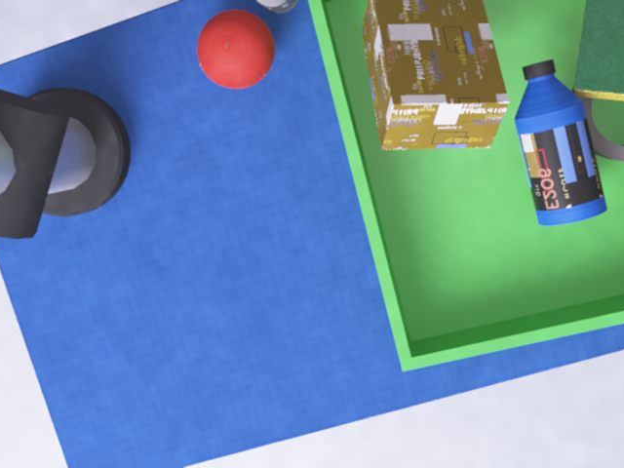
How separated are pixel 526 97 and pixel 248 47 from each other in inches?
10.91

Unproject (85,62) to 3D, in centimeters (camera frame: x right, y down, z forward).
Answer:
(-25.1, -19.0, 104.0)

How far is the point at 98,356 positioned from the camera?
1.080 metres

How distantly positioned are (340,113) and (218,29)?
0.150 metres

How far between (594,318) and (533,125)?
0.202m

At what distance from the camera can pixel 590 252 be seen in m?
1.007

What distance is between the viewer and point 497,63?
2.885ft

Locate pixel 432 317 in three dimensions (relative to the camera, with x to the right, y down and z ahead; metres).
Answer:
(0.131, 0.091, 1.033)

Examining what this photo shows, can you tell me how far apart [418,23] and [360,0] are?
0.123m

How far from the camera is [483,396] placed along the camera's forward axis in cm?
166.9

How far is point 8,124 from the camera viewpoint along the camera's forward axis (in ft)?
2.639

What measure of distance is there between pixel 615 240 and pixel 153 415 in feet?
1.789

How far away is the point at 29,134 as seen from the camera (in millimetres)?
815

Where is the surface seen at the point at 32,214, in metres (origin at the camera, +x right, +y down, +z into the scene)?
(-0.254, -0.017, 0.852)

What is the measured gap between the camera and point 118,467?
109.5 cm

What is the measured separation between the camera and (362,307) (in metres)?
1.042

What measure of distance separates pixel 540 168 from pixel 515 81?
12.6 centimetres

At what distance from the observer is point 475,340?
97.1 cm
